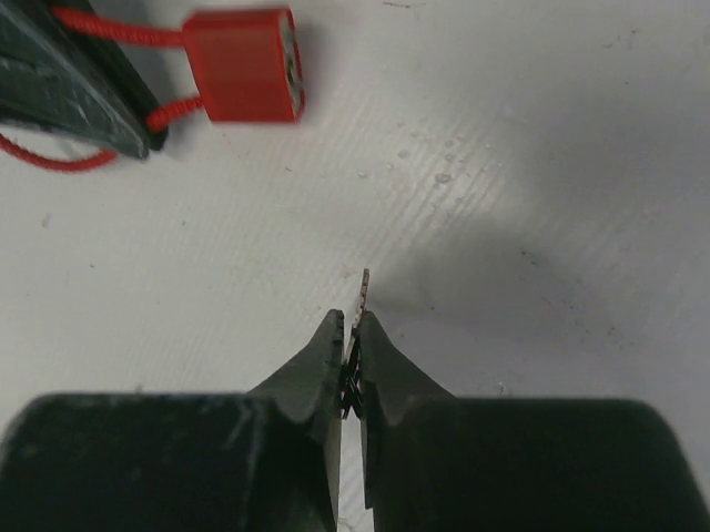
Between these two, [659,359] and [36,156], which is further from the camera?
[36,156]

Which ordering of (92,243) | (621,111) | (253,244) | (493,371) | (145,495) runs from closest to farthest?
(145,495) → (621,111) → (493,371) → (253,244) → (92,243)

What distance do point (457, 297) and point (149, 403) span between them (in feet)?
0.41

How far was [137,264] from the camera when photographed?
0.645ft

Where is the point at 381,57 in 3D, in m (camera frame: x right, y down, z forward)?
(0.008, -0.070, 0.141)

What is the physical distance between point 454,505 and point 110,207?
0.21 m

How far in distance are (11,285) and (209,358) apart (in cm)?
13.3

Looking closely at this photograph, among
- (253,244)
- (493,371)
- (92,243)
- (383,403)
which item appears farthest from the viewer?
(92,243)

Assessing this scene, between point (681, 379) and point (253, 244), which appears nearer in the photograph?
point (681, 379)

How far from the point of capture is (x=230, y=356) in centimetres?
18.7

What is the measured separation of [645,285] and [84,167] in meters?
0.21

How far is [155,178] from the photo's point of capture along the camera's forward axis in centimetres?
18.4

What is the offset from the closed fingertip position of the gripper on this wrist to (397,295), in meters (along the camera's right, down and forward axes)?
(0.016, -0.008, 0.005)

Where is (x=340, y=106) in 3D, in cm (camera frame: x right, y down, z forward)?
(-0.6, -5.6, 14.9)

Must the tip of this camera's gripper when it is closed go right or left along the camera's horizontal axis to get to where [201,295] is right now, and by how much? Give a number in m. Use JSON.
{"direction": "left", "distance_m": 0.066}

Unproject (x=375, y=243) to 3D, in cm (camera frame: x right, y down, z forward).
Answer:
(0.7, -0.9, 15.4)

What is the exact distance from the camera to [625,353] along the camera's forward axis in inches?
5.16

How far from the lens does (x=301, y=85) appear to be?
0.15 metres

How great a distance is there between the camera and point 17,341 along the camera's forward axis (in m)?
0.24

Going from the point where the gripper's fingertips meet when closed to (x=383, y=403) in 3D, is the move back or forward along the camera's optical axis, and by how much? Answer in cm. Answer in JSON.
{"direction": "back", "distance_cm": 8.0}

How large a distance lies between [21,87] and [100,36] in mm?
36

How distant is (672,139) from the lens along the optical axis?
11.7cm

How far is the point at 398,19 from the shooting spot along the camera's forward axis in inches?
5.40

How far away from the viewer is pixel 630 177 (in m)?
0.12

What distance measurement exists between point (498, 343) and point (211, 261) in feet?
0.39

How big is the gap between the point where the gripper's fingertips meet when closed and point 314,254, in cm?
3.1

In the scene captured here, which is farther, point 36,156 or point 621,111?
point 36,156
